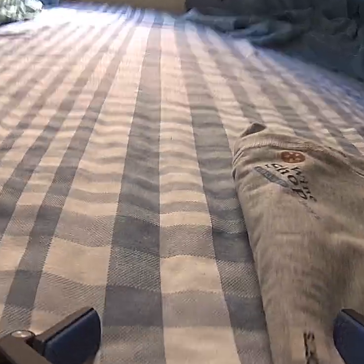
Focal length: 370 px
(1) Is the surface at <55, 125> or is the blue checked bed at <65, 180> the farther one from the camera? Tell me briefly.
Solution: The surface at <55, 125> is the more distant one.
(2) Is the surface at <11, 110> or is the surface at <265, 6> the farther one from the camera? Tell me briefly.
Solution: The surface at <265, 6> is the more distant one.
(3) Is the surface at <267, 8> or is the surface at <194, 353> the farther one from the camera? Tell me briefly.
Solution: The surface at <267, 8> is the more distant one.
